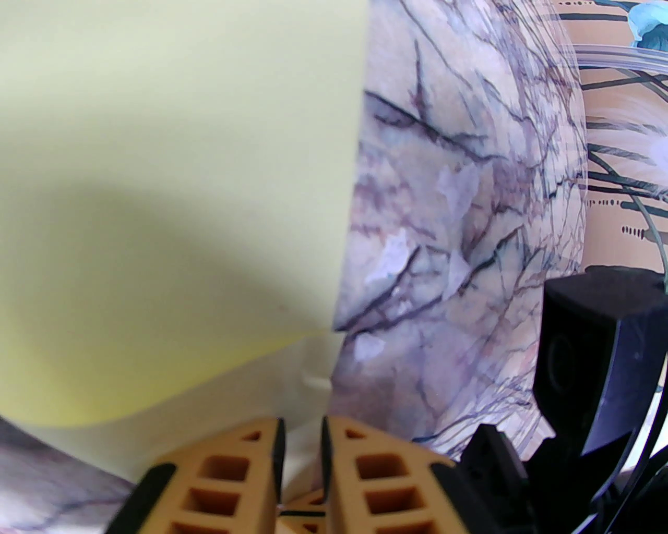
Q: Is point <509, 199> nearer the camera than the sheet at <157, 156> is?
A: No
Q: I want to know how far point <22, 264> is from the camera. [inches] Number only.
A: 1.9
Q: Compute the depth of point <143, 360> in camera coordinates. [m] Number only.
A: 0.067
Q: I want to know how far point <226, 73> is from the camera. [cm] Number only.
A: 6.7
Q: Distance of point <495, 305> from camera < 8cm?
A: No
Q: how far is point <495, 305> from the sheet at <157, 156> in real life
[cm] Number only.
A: 18.5
